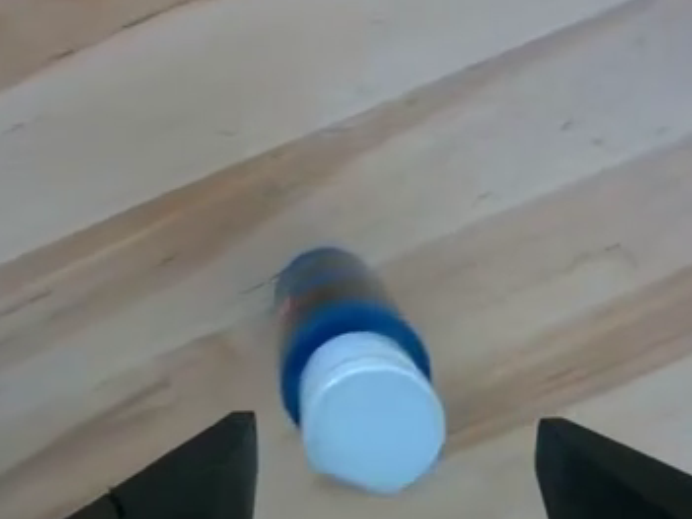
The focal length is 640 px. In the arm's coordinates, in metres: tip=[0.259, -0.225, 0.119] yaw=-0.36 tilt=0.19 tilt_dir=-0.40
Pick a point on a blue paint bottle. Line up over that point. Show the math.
Blue paint bottle: at (340, 344)
Spot straight below the gripper: (386, 416)
Gap right in the picture ~ -0.005 m
Gap up in the picture ~ 0.008 m
Picture right, in the arm's axes = (cos(yaw), sin(yaw)) = (cos(-0.36), sin(-0.36)) = (0.936, -0.352)
Picture up, in the arm's axes = (-sin(yaw), cos(yaw)) = (0.352, 0.936)
Move = gap right * picture right + gap up * picture up = -0.005 * (0.936, -0.352) + 0.008 * (0.352, 0.936) = (-0.002, 0.009) m
Goal = tip + move = (0.259, -0.225) + (-0.002, 0.009) = (0.257, -0.216) m
Length of the move = sqrt((-0.002)**2 + 0.009**2) = 0.009 m
Lined up to begin with (within 0.02 m)? 0.009 < 0.02, so yes
